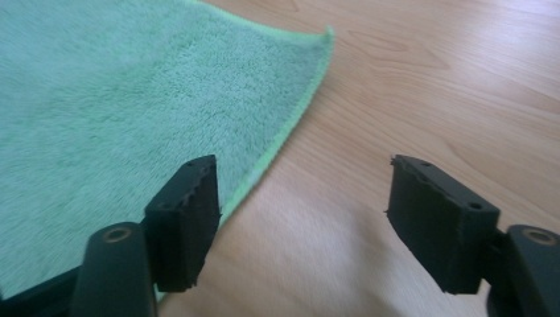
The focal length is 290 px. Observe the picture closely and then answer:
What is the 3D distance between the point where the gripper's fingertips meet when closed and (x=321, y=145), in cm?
3.1

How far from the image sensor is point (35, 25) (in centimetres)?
18.9

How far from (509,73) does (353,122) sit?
0.305 ft

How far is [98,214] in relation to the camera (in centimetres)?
12.6

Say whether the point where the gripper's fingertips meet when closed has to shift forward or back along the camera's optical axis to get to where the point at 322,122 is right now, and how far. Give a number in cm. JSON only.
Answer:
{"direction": "forward", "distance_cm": 3.3}

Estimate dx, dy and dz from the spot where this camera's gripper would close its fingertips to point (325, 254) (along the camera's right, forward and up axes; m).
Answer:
(0.010, 0.003, -0.032)

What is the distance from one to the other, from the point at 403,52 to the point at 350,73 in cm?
3.6

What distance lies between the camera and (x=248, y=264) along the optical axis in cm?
11.5

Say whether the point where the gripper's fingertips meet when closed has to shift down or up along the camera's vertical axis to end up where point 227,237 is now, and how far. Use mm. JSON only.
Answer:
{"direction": "down", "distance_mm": 26}

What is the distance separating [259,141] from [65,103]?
0.111 meters

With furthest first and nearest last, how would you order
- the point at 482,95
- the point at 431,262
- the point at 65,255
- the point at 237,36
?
the point at 237,36, the point at 482,95, the point at 65,255, the point at 431,262

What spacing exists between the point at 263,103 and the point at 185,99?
0.139 feet

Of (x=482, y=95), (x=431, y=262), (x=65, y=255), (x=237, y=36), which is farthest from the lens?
(x=237, y=36)

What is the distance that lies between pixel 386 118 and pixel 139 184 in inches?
4.86

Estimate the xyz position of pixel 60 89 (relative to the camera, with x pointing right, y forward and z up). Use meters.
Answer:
(-0.125, 0.162, 0.039)

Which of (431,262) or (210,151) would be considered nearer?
(431,262)

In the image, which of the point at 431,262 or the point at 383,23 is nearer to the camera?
the point at 431,262

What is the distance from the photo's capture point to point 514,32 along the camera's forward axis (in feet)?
0.555

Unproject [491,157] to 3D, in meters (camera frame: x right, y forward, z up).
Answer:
(0.099, 0.132, 0.000)

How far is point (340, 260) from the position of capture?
0.374 feet

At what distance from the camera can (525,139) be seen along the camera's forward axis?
0.136 meters

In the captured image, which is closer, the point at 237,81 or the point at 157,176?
the point at 157,176

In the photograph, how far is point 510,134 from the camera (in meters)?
0.138

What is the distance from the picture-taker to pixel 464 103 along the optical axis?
147mm

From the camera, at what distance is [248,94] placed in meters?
0.155

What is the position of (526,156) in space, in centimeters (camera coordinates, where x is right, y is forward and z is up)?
(11.4, 13.2, 0.1)
